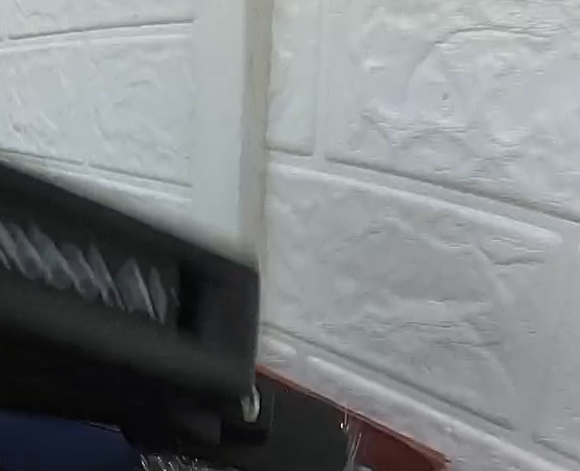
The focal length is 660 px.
Q: Let me know whether the surface at (45, 39) is farther from the camera than 20 inches. Reply YES or NO.
A: NO
Q: Compute the depth of the surface at (500, 101) in camera coordinates.
A: 8.0 inches from the camera.
Q: What's the distance from my viewpoint to the surface at (81, 143)?
A: It's about 14.0 inches away.
